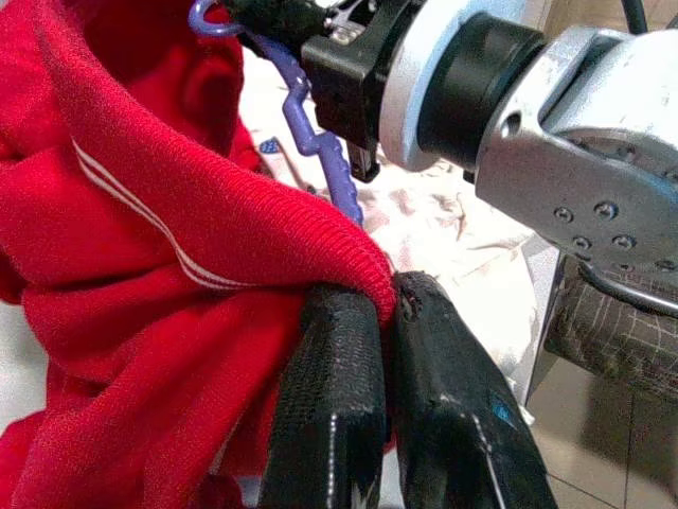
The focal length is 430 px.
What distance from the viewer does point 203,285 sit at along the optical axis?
0.114m

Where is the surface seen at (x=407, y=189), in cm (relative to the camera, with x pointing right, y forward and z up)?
(5.1, 33.9, 5.4)

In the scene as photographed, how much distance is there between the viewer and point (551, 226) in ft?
0.438

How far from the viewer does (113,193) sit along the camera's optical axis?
0.118m

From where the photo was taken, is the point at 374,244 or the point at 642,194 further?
the point at 642,194

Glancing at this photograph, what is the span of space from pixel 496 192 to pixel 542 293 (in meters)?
0.223

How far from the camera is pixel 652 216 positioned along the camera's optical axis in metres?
0.109

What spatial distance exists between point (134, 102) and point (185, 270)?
0.144ft

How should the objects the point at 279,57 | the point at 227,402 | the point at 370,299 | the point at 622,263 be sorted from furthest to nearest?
1. the point at 279,57
2. the point at 622,263
3. the point at 227,402
4. the point at 370,299

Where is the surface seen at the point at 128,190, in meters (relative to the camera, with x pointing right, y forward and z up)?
(-0.055, 0.110, 0.018)

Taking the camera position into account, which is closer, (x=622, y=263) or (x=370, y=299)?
(x=370, y=299)

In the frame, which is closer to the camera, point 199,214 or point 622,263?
point 199,214

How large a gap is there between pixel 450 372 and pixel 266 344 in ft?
0.154

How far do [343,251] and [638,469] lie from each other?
1082 millimetres

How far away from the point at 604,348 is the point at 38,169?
78.6 centimetres

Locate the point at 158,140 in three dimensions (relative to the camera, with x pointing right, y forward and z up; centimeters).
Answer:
(-3.9, 9.1, 2.5)

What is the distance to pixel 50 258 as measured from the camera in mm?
128

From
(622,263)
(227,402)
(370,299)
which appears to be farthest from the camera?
(622,263)

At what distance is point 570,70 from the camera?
0.109 metres

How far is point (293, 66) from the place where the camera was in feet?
0.546

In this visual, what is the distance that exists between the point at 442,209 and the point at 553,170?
0.216 metres

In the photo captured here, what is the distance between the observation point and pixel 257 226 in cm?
8.4

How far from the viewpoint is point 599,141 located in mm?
103
